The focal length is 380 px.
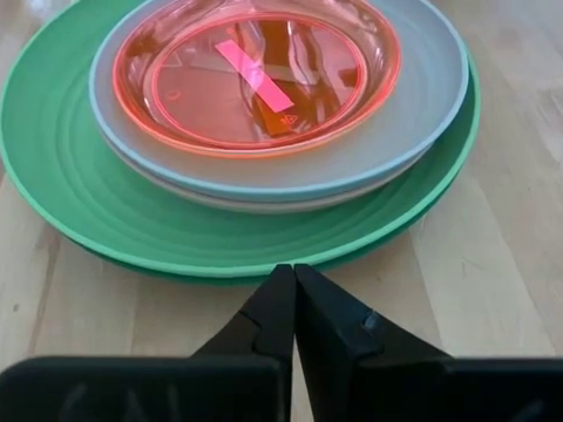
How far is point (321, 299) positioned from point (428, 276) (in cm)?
12.6

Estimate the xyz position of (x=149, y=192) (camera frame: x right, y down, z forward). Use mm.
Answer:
(-70, -10, 196)

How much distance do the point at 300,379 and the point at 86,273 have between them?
0.388 feet

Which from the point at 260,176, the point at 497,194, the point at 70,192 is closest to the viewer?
the point at 260,176

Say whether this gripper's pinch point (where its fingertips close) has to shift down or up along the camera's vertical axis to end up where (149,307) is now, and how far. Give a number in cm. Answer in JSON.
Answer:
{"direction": "down", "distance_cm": 2.8}

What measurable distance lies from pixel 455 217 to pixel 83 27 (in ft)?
0.819

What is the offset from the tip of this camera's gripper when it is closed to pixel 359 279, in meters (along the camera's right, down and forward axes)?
(0.035, 0.015, 0.079)

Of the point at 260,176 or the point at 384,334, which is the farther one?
the point at 260,176

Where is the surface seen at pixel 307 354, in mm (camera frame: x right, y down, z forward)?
(6, 33, 87)

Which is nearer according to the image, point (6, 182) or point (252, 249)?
point (252, 249)

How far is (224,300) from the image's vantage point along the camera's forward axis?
0.181 metres

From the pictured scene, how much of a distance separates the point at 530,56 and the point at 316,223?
0.712 ft

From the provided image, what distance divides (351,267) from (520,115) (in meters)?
0.155

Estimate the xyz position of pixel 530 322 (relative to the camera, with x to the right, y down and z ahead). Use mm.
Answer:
(112, 51, 179)

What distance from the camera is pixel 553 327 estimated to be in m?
0.178

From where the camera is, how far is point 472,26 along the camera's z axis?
29.7cm

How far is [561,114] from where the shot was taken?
248 millimetres

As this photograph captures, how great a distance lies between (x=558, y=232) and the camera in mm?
203

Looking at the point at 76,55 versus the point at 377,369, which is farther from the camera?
the point at 76,55

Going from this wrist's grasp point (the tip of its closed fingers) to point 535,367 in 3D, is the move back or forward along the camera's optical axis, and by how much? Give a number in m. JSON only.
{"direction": "back", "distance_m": 0.073}

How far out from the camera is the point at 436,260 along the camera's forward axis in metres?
0.194

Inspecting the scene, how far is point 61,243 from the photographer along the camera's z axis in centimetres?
19.7

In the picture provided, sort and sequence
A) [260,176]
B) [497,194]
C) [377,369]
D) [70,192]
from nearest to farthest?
[377,369] < [260,176] < [70,192] < [497,194]

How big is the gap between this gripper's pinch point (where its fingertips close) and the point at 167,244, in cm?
8.8

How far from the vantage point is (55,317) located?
0.175 m

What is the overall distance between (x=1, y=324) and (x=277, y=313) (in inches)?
6.73

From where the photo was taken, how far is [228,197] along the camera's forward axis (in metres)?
0.153
